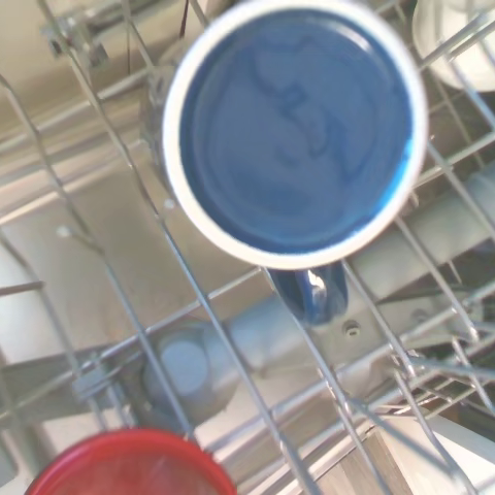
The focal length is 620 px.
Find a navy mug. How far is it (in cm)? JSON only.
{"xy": [293, 128], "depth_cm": 20.0}
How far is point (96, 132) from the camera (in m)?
0.59
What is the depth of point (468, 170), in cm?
65.1
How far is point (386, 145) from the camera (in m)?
0.20
